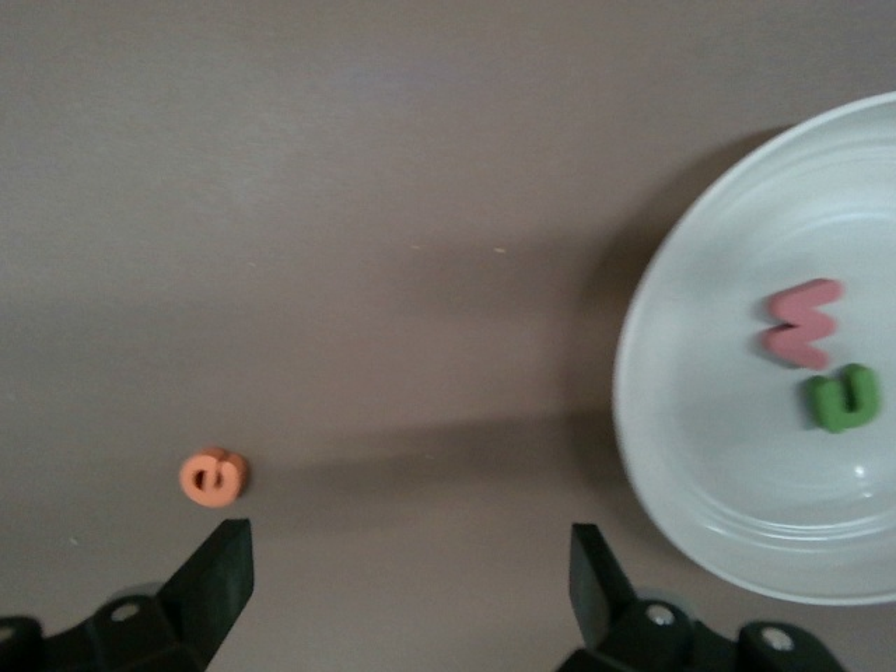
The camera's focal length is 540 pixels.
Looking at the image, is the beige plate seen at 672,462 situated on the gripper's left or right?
right
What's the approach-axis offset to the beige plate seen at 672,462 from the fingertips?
0.060 m
